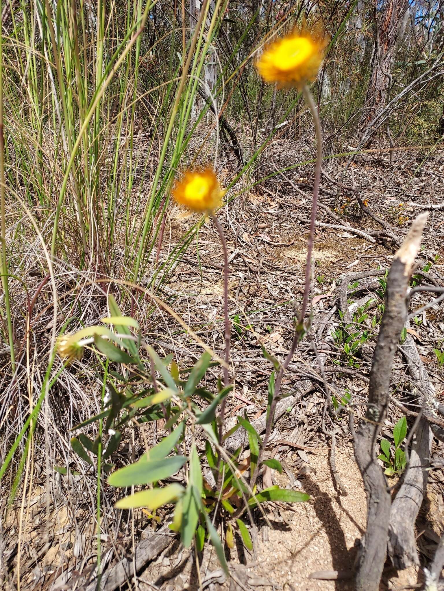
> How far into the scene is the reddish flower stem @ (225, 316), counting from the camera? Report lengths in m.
0.284 metres
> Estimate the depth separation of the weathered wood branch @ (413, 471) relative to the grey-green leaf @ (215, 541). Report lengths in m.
0.163 metres
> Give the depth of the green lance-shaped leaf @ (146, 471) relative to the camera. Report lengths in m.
0.237 metres
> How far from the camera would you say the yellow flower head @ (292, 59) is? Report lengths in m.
0.220 metres
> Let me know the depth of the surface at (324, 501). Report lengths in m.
0.421 metres
